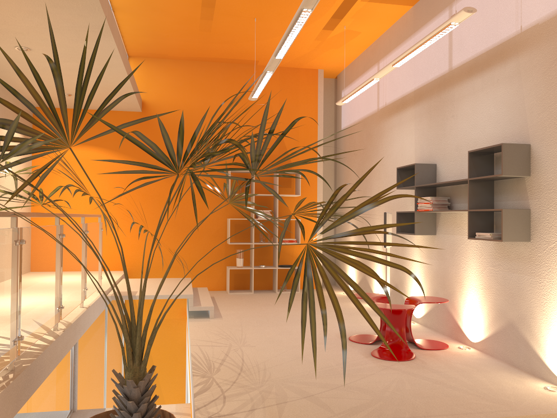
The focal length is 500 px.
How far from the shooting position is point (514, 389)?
142 inches

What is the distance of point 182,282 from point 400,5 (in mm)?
4649

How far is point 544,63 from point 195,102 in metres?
5.66

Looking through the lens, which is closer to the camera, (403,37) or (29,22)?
(29,22)

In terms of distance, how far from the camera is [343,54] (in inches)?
312

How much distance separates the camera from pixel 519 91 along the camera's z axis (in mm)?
4168

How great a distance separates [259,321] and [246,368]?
6.02ft

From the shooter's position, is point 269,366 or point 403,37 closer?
point 269,366

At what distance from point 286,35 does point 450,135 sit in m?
2.10

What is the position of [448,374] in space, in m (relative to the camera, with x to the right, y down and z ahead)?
(1.35, 1.31, 3.96)

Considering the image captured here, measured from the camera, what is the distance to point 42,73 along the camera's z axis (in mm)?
6006

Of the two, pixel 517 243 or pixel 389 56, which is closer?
pixel 517 243

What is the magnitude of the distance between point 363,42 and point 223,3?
2.35 m

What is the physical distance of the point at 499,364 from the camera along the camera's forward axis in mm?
4239

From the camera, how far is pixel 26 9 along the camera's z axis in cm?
415

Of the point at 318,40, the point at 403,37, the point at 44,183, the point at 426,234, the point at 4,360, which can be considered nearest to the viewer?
the point at 4,360

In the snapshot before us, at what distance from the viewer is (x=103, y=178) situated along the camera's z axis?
26.3 feet

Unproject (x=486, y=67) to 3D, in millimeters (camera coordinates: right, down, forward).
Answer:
(1932, -1313, 4619)

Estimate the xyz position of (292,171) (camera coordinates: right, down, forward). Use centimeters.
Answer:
(9, -23, 301)

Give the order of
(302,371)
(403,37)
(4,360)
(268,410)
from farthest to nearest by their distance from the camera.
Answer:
(403,37) > (302,371) > (268,410) > (4,360)

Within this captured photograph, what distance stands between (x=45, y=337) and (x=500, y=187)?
390 cm

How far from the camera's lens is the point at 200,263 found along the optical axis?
27.2 ft

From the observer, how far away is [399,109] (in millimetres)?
6456
